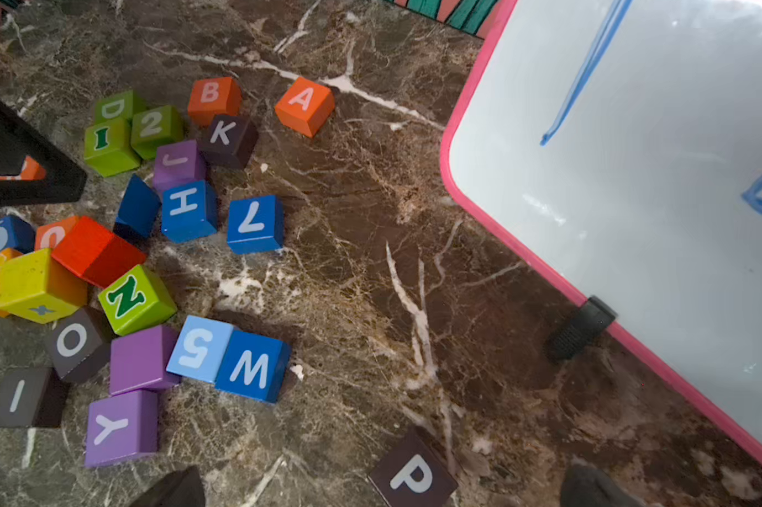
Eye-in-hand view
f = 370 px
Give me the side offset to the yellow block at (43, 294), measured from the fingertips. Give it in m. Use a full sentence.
The side-to-side move that centers the gripper on the yellow block at (43, 294) is 0.188 metres left.
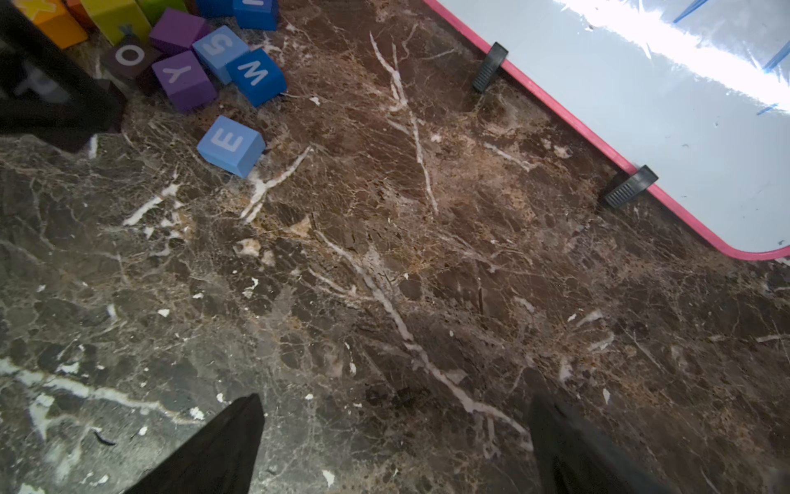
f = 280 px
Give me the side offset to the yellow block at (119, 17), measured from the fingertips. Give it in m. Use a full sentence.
The side-to-side move that centers the gripper on the yellow block at (119, 17) is 0.192 metres left.
